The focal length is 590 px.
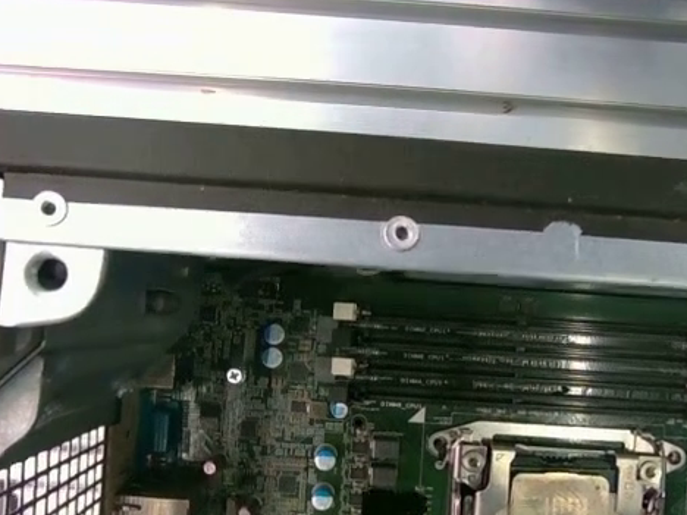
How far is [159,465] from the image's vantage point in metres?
0.219

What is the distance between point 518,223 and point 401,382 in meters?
0.153

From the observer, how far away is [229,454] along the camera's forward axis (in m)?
0.224

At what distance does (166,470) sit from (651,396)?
0.190 metres

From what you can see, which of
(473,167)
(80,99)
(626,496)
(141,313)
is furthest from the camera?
(80,99)

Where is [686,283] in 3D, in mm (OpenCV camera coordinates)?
(49, 4, 82)

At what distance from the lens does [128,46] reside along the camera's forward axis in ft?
0.866

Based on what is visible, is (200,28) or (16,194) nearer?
(16,194)

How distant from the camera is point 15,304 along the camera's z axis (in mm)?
84

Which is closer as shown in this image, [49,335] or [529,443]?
[49,335]

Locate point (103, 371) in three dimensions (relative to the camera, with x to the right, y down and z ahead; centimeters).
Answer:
(-5.8, 2.8, 13.9)

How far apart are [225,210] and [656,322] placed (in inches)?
8.06

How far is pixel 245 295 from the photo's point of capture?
230mm

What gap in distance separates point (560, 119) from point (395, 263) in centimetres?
21.3

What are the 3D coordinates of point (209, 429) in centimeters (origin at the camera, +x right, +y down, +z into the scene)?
(-5.2, 6.7, 22.5)

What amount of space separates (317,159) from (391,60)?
7.84 inches

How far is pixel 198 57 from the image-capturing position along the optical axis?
0.868 feet

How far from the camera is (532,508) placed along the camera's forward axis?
0.214 metres

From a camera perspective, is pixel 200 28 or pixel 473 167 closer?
pixel 473 167

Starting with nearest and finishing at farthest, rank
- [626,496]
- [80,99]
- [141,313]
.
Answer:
[141,313] < [626,496] < [80,99]

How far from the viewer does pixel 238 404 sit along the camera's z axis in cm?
22.6

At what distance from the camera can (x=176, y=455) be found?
222mm
